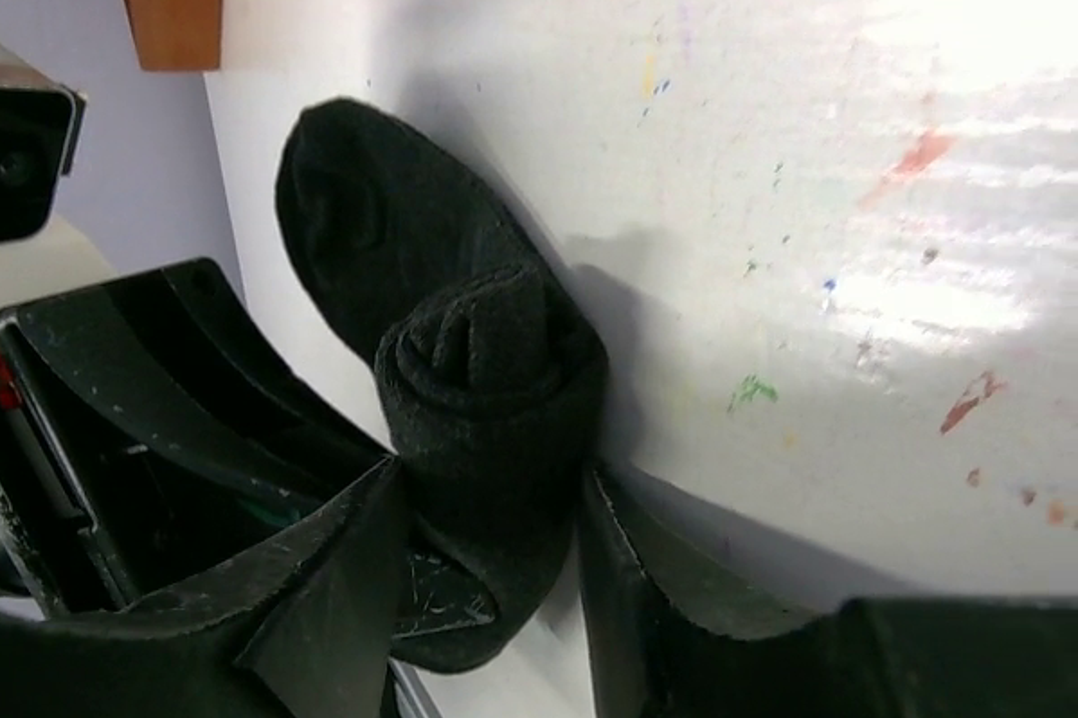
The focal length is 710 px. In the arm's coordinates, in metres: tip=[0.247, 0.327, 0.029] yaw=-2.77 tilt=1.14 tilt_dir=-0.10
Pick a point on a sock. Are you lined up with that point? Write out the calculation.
Sock: at (416, 263)
Going straight down, the gripper lands at: (571, 456)
Offset right in the image ≈ -0.059 m
Offset up in the image ≈ 0.030 m
Image right, in the arm's axes = (cos(yaw), sin(yaw)) = (cos(-2.77), sin(-2.77)) = (-0.932, -0.363)
Image up, in the arm's axes = (-sin(yaw), cos(yaw)) = (0.363, -0.932)
Move = offset right · image right + offset up · image up = -0.059 · (-0.932, -0.363) + 0.030 · (0.363, -0.932) = (0.066, -0.007) m
Target = tip + move = (0.247, 0.327) + (0.066, -0.007) = (0.313, 0.320) m
Distance to move = √(0.066² + (-0.007)²) = 0.066 m
Lined up (within 0.02 m)? 0.066 ≥ 0.02, so no
